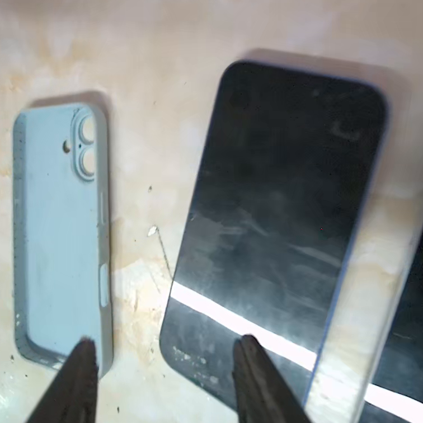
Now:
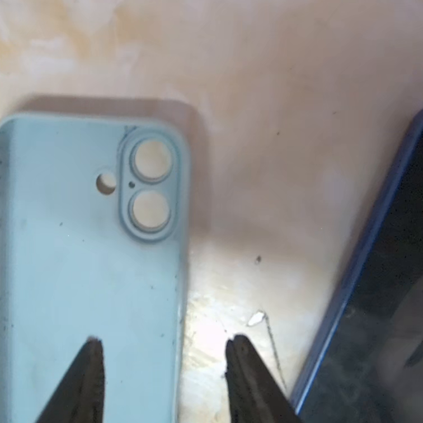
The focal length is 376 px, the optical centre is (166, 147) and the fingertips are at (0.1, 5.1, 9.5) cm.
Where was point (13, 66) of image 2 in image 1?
[26, 86]
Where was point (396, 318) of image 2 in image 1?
[223, 217]
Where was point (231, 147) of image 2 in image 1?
[128, 116]
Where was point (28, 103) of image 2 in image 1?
[33, 104]
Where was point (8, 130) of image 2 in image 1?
[22, 120]
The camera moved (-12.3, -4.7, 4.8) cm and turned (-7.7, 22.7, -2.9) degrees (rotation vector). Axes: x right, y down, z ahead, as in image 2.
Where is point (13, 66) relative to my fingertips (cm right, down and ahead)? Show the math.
Same point in image 1: (26, 86)
Lens distortion: small
Corrected for the turn = (26, 86) rotated by (7.7, -22.7, 2.9) degrees = (-191, -8)
Disparity in x = -191 - 13 = -204 px
Pixels from centre = -191 - 166 = -357 px
Depth = (focal length × move right - pixels from centre × move ahead) / disparity = (376 × (-12.3) - (-357) × 4.8) / (-204) = (-4624.8 - (-1713.6)) / (-204) = -2911.2 / (-204) = 14.3 cm
Right of the camera ≈ -5.8 cm
Down from the camera ≈ -2.8 cm
From the fingertips = (right, down, depth) - fingertips = (-5.8, -2.8, 14.3) - (0.1, 5.1, 9.5) = (-5.9, -7.9, 4.8) cm
Between the fingers? no
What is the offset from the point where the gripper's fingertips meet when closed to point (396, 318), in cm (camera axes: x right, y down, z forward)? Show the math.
Same point in image 1: (223, 217)
Lens distortion: small
Corrected for the turn = (223, 217) rotated by (7.7, -22.7, 2.9) degrees = (69, 165)
Disparity in x = 69 - 396 = -327 px
Pixels from centre = 69 - 166 = -97 px
Depth = (focal length × move right - pixels from centre × move ahead) / disparity = (376 × (-12.3) - (-97) × 4.8) / (-327) = (-4624.8 - (-465.6)) / (-327) = -4159.2 / (-327) = 12.7 cm
Right of the camera ≈ 7.8 cm
Down from the camera ≈ 5.4 cm
From the fingertips = (right, down, depth) - fingertips = (7.8, 5.4, 12.7) - (0.1, 5.1, 9.5) = (7.7, 0.3, 3.2) cm
Between the fingers? no
